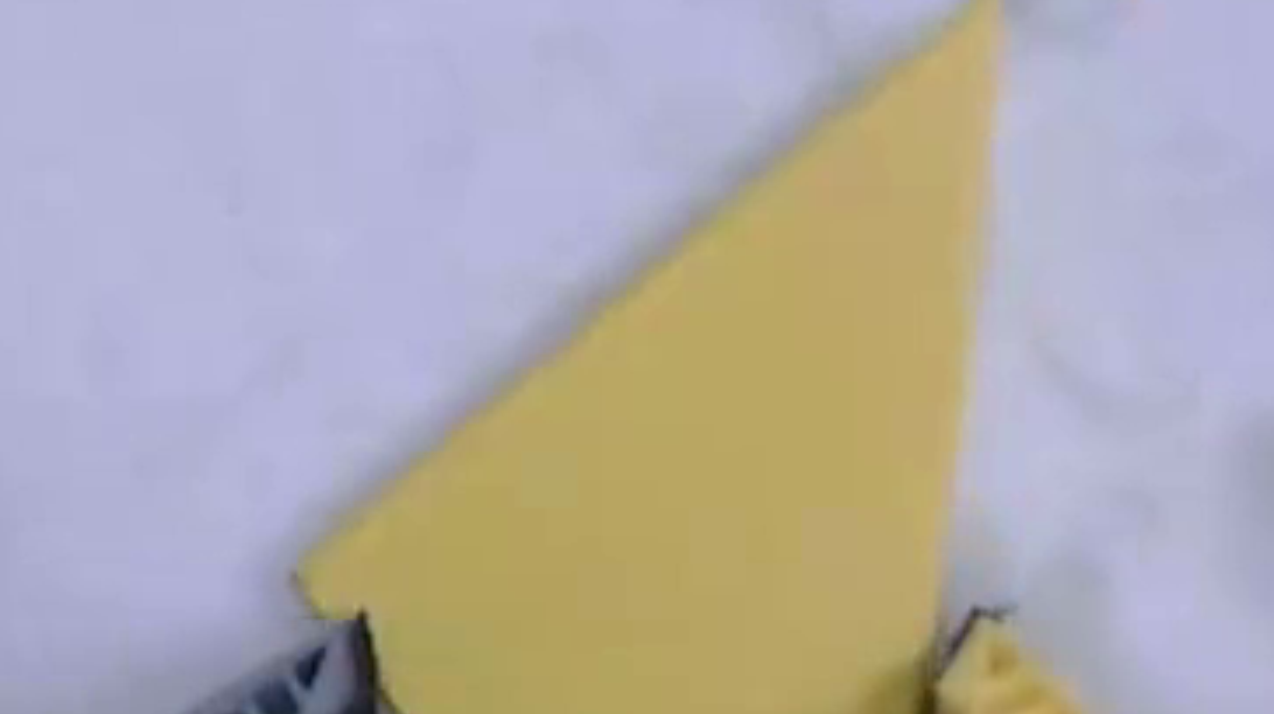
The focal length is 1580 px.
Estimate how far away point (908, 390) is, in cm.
11.7
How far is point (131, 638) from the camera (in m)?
0.136
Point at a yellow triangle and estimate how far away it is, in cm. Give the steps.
Position in the image: (649, 596)
Edge pixels: (319, 546), (931, 617)
Apparent size = √((931 - 319)² + (617 - 546)²) = 616 px
Actual size ≈ 4.7 cm
Depth = focal length · actual size / apparent size = 1580 · 4.7 / 616 = 12.1 cm
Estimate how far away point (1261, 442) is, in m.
0.118
